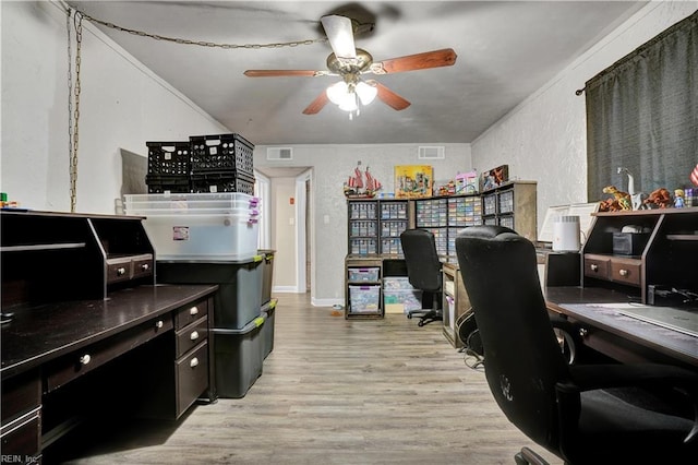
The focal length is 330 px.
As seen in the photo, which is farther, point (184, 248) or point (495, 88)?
point (495, 88)

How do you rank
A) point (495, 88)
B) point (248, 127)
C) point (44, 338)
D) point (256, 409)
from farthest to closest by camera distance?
point (248, 127)
point (495, 88)
point (256, 409)
point (44, 338)

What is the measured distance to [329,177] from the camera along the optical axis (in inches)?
199

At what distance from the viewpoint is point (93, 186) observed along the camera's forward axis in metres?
2.20

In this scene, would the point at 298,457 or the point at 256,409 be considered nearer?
the point at 298,457

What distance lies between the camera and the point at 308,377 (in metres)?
2.56

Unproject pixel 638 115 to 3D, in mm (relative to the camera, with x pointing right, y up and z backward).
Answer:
(1781, 721, -2010)

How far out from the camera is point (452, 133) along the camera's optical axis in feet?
15.0

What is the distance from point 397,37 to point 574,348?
212 centimetres

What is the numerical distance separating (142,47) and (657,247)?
132 inches

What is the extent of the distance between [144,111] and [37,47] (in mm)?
924

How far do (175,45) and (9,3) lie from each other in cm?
86

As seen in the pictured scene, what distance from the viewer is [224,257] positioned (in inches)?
86.5

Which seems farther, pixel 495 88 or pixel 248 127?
pixel 248 127

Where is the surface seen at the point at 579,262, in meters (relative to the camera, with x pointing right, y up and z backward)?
(1.39, -0.18, -1.97)

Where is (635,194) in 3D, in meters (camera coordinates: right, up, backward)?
(1.70, 0.22, -1.94)

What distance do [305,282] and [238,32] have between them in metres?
4.58

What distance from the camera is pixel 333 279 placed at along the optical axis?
5.09m

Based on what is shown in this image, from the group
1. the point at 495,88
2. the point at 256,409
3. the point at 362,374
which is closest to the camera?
the point at 256,409

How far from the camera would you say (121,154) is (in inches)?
96.6

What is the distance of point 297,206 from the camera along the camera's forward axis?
5.89 m

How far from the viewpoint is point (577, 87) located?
2.63 meters

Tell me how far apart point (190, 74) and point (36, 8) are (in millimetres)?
1080
